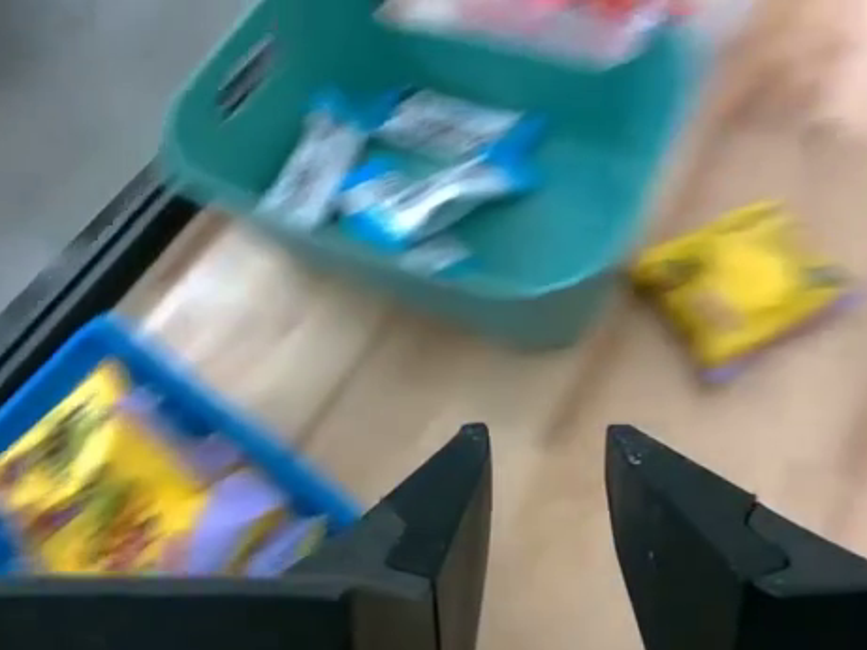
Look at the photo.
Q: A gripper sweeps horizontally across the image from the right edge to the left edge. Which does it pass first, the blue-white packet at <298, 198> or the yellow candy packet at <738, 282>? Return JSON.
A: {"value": "the yellow candy packet"}
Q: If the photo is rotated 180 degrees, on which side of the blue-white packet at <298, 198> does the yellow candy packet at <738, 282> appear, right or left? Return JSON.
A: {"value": "left"}
